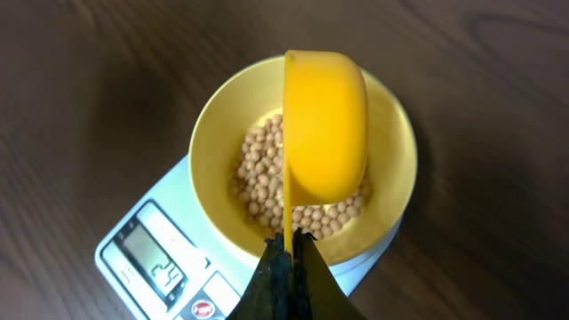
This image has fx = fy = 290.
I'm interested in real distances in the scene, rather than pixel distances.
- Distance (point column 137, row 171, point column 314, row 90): 20.2 centimeters
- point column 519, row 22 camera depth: 27.3 centimeters
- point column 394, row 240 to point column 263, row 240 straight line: 11.0 centimeters
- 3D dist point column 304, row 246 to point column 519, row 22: 33.0 centimeters
